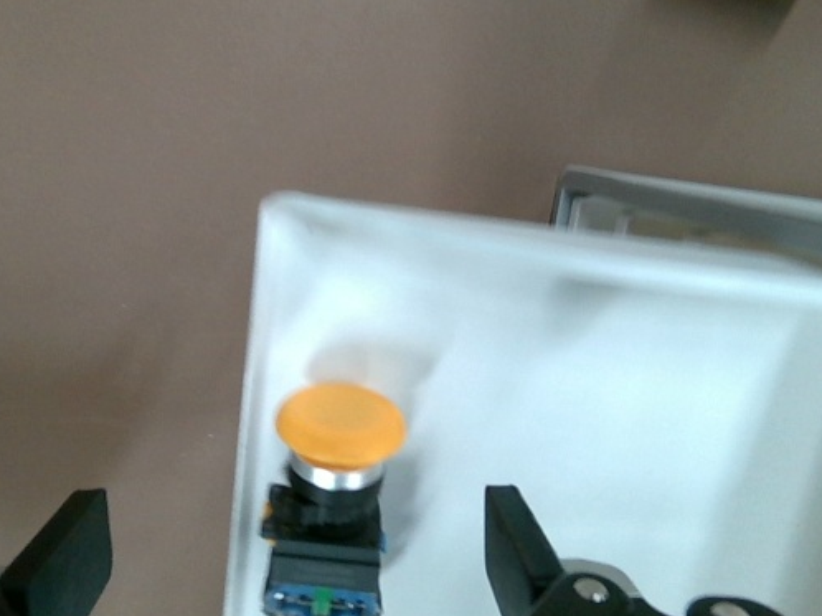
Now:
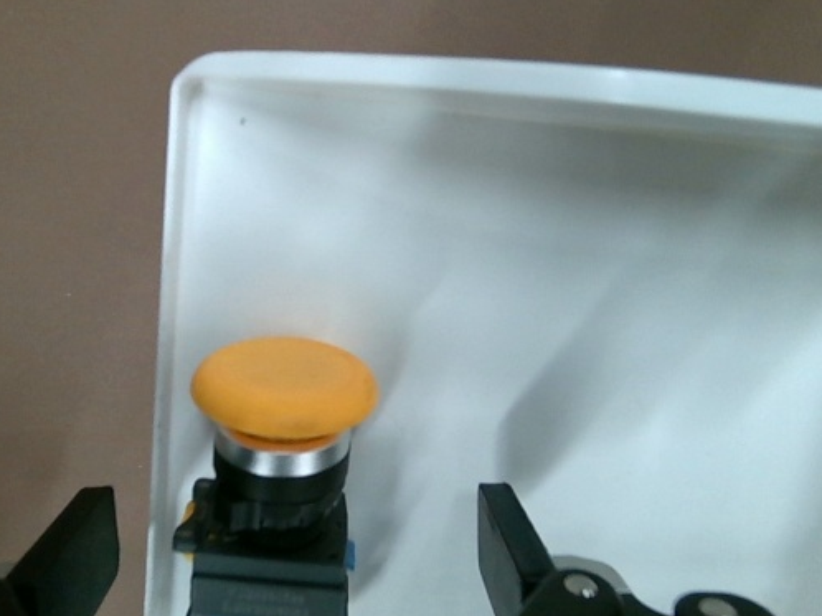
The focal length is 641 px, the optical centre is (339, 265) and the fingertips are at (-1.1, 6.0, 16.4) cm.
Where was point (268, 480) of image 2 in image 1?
[329, 491]
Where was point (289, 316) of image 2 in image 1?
[340, 367]
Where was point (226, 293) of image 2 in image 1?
[298, 348]
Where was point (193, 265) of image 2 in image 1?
[274, 330]
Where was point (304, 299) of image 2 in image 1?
[351, 355]
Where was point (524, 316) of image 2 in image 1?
[514, 370]
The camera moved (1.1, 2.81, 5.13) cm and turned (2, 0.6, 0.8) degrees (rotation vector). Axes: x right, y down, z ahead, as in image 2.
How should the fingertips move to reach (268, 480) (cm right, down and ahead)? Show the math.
Match in image 1: (329, 491)
Lens distortion: small
With the camera's turn undone = (329, 491) rotated by (-2, -0.6, -0.8) degrees = (325, 517)
Parallax in x = 325 - 268 = 57 px
Pixels from centre = 325 - 339 = -14 px
Depth = (focal length * move right - pixels from centre * move ahead) / parallax = (641 * 1.1 - (-14) * 5.13) / 57 = (705.1 - (-71.82)) / 57 = 776.92 / 57 = 13.6 cm
Right of the camera = (x - centre x) * depth / focal length = (268 - 339) * 13.6 / 641 = -1.5 cm
Down from the camera = (y - centre y) * depth / focal length = (480 - 265) * 13.6 / 641 = 4.6 cm
Offset = (right, down, depth) - fingertips = (-1.5, 4.6, 13.6) - (-1.1, 6.0, 16.4) = (-0.4, -1.4, -2.8) cm
Would closing now pinch that exact spot? maybe
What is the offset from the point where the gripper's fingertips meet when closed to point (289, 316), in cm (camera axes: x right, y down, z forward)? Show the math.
Match in image 1: (340, 367)
Lens distortion: small
With the camera's turn undone = (340, 367) rotated by (-2, -0.6, -0.8) degrees = (335, 390)
Parallax in y = 390 - 316 = 74 px
Pixels from centre = 390 - 265 = 125 px
Depth = (focal length * move down - pixels from centre * move ahead) / parallax = (641 * 2.81 - 125 * 5.13) / 74 = (1801.21 - 641.25) / 74 = 1159.96 / 74 = 15.7 cm
Right of the camera = (x - centre x) * depth / focal length = (289 - 339) * 15.7 / 641 = -1.2 cm
Down from the camera = (y - centre y) * depth / focal length = (316 - 265) * 15.7 / 641 = 1.2 cm
Offset = (right, down, depth) - fingertips = (-1.2, 1.2, 15.7) - (-1.1, 6.0, 16.4) = (-0.1, -4.8, -0.7) cm
Would closing now pinch that exact spot? no
